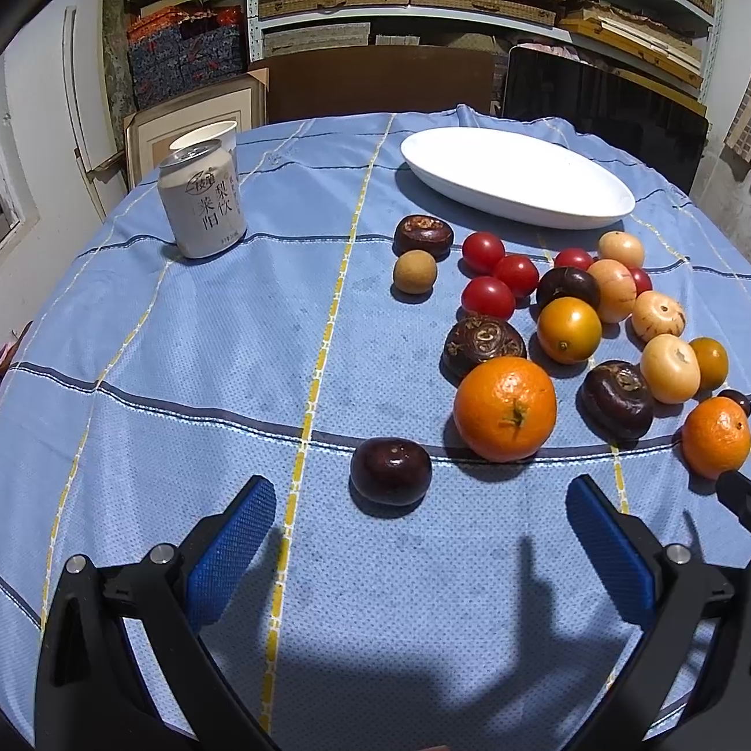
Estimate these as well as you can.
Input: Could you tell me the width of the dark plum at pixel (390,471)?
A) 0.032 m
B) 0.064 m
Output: A) 0.032 m
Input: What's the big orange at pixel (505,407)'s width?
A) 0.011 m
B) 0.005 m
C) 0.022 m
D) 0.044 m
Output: D) 0.044 m
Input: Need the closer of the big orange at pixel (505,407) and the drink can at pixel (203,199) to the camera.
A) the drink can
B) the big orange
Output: B) the big orange
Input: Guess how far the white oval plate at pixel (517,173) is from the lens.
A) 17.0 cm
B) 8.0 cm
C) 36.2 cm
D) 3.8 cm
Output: C) 36.2 cm
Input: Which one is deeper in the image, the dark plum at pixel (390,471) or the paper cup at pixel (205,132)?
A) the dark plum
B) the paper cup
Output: B) the paper cup
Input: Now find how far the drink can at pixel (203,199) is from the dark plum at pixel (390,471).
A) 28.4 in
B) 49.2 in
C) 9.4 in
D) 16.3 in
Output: C) 9.4 in
